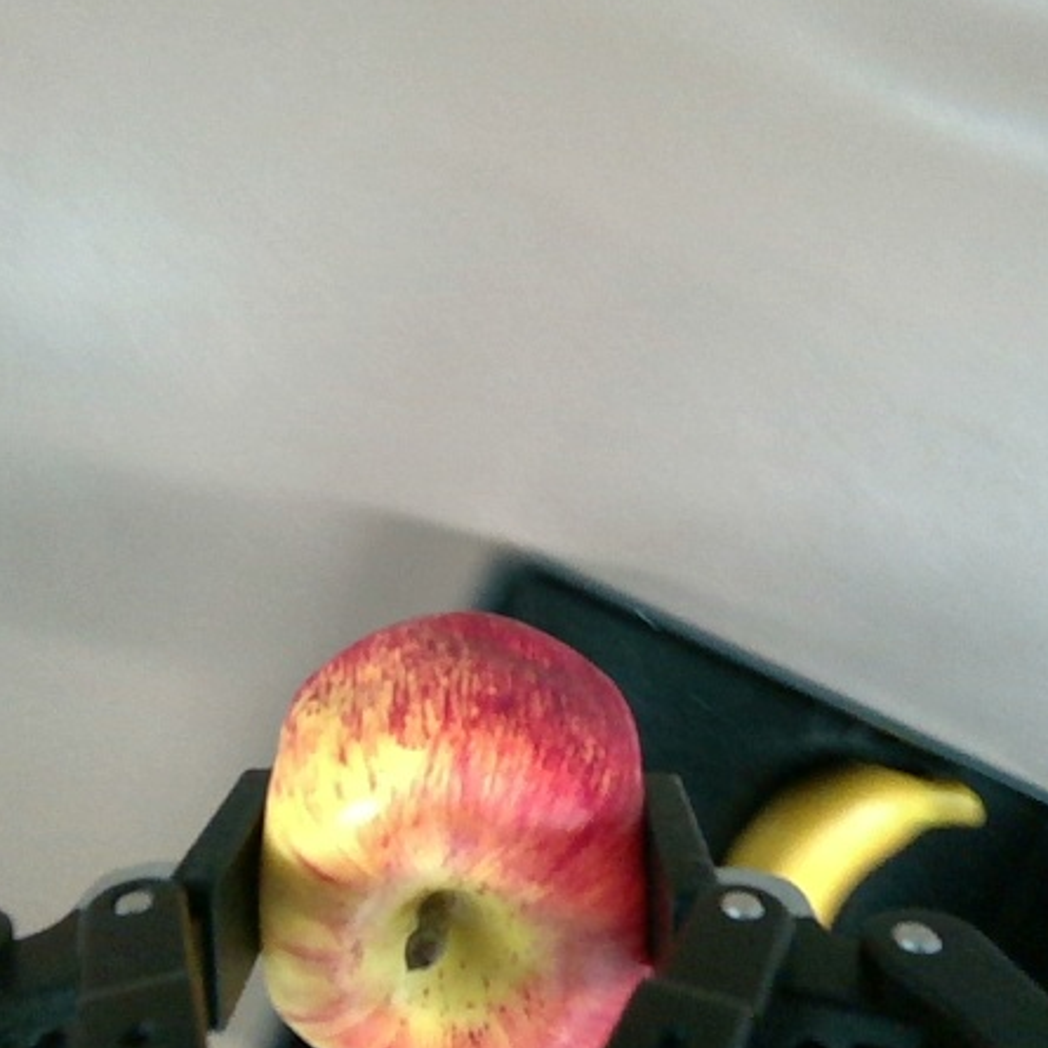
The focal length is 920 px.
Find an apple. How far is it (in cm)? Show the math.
Location: (450, 830)
Endpoints: (264, 833), (644, 833)
Size in the image = 644 - 264 = 380 px
True size ≈ 5.7 cm
Depth = focal length * true size / size in the image = 920 * 5.7 / 380 = 13.8 cm
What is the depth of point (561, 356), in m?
0.39
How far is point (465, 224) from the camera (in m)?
0.38
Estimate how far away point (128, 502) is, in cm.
38.4
